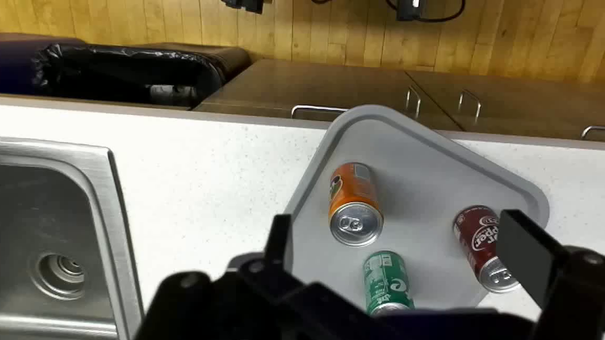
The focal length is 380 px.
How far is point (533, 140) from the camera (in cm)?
47.1
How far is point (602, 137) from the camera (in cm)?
54.7
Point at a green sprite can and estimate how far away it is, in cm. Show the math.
Location: (386, 280)
Edges: (364, 284), (408, 278)
Size in pixels = √((408 - 364)² + (284 - 278)²) = 44 px
True size ≈ 5.5 cm
Depth = focal length · true size / size in pixels = 380 · 5.5 / 44 = 47.5 cm
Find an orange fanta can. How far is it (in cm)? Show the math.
Location: (353, 188)
Edges: (328, 211), (377, 199)
Size in pixels = √((377 - 328)² + (211 - 199)²) = 50 px
True size ≈ 5.1 cm
Depth = focal length · true size / size in pixels = 380 · 5.1 / 50 = 38.8 cm
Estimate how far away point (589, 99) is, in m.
0.906
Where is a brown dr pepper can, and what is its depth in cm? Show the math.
Location: (475, 236)
Edges: (470, 206), (497, 292)
Size in pixels = √((497 - 470)² + (292 - 206)²) = 90 px
True size ≈ 11.1 cm
Depth = focal length · true size / size in pixels = 380 · 11.1 / 90 = 46.9 cm
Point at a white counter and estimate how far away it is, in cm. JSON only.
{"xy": [209, 184], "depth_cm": 49.3}
